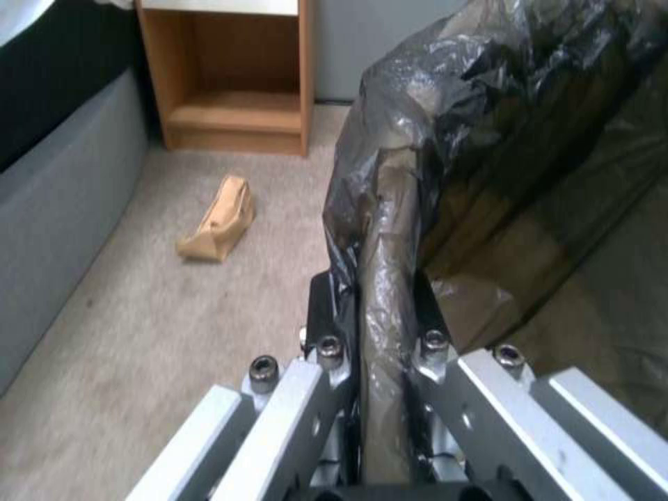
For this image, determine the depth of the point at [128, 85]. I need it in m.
~0.779 m.
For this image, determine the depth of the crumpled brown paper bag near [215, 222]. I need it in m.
~0.678 m.
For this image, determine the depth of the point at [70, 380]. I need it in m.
~0.492 m.
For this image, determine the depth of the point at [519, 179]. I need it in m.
~0.184 m.
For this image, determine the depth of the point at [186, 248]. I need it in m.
~0.652 m.
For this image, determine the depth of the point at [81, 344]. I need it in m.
~0.533 m.
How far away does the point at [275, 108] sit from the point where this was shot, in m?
~1.003 m.
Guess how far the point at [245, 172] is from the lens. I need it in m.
~0.894 m.
